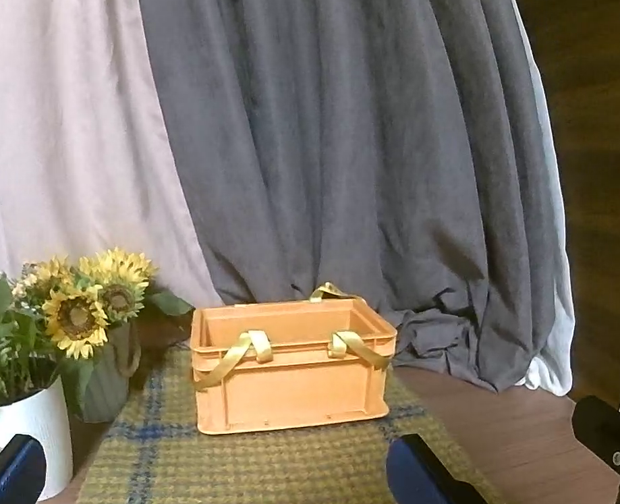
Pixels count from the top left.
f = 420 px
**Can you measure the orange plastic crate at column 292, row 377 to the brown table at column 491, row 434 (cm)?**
~32.8 centimetres.

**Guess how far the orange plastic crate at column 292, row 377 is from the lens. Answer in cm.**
~54.9 centimetres.

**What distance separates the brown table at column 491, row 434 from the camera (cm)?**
~55.1 centimetres.

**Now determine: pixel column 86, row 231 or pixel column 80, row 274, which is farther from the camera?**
Pixel column 86, row 231.

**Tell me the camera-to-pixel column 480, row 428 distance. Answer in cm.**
~56.7 centimetres.

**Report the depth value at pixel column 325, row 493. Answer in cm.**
~42.7 centimetres.

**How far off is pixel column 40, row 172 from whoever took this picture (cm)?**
~58.4 centimetres.

